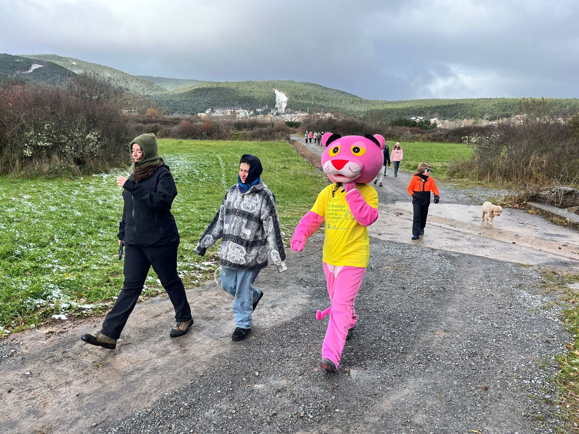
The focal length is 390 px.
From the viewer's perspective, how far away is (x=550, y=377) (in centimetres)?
363

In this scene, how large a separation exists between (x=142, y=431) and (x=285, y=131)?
61.4 meters

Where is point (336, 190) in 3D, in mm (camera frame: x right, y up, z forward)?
(478, 266, 3930)

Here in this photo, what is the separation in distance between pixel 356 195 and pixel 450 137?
64457 mm

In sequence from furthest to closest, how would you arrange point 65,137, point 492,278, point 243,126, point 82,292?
1. point 243,126
2. point 65,137
3. point 492,278
4. point 82,292

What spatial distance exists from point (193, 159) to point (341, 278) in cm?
2190

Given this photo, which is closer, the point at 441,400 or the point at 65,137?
the point at 441,400

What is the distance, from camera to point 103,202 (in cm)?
1146

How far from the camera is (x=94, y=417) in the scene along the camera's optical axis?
3.01 m

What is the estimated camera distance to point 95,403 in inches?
125

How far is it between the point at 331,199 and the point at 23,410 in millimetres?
3185

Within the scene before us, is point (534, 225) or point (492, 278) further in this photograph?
point (534, 225)

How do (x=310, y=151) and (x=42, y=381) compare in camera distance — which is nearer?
(x=42, y=381)

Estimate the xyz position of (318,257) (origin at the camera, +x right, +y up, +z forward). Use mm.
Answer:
(592, -810, 7758)

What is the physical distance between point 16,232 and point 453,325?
777 cm

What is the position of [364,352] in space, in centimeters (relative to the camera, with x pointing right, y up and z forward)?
(80, -143, 409)

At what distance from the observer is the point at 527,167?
58.5ft

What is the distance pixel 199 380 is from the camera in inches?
139

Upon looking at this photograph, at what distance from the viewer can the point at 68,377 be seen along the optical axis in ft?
11.5

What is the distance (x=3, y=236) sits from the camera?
7.07 m

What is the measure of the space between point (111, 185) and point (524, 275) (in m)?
14.0

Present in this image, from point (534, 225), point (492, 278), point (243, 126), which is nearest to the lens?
point (492, 278)

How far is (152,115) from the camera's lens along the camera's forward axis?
2960 inches
